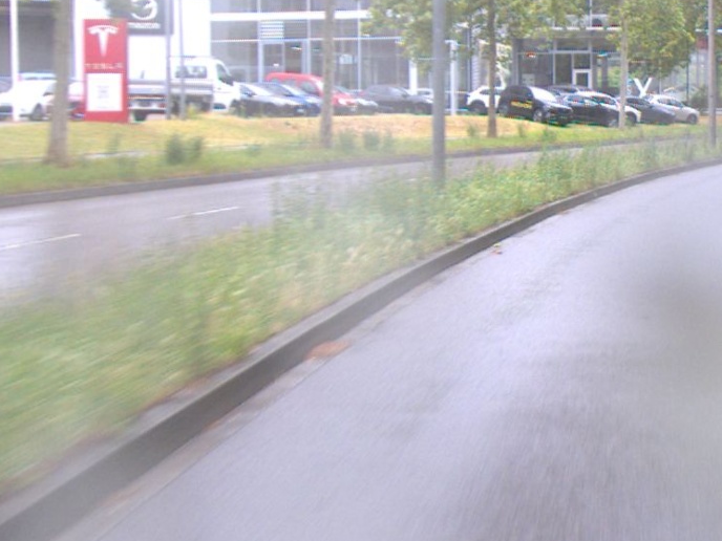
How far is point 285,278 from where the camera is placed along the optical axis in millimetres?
11387

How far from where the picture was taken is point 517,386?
9863 millimetres

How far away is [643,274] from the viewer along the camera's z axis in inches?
668

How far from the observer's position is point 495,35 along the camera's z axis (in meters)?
60.9

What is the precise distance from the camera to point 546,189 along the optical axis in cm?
2554

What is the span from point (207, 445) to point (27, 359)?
3.00 feet

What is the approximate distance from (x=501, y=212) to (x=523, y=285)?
6014mm

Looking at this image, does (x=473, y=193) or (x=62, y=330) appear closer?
(x=62, y=330)

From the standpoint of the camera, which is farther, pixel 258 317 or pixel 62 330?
pixel 258 317

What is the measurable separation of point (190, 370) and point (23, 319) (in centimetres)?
120

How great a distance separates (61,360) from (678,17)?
221ft

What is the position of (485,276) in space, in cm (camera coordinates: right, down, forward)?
(124, 6, 1700)

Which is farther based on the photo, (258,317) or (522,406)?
(258,317)

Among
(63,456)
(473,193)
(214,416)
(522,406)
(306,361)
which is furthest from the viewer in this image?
(473,193)

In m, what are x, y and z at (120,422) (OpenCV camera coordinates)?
(-1.03, 0.62, 7.70)

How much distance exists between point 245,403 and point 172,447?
1349mm

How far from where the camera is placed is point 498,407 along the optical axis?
30.6 ft

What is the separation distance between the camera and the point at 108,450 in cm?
728

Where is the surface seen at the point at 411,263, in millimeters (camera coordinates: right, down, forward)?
(466, -63, 15691)

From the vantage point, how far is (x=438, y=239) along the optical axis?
1696 cm

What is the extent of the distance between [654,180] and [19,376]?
103 feet

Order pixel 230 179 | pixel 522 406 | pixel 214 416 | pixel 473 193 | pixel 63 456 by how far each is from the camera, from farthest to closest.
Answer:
pixel 230 179 > pixel 473 193 > pixel 522 406 > pixel 214 416 > pixel 63 456

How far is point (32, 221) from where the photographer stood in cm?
2382
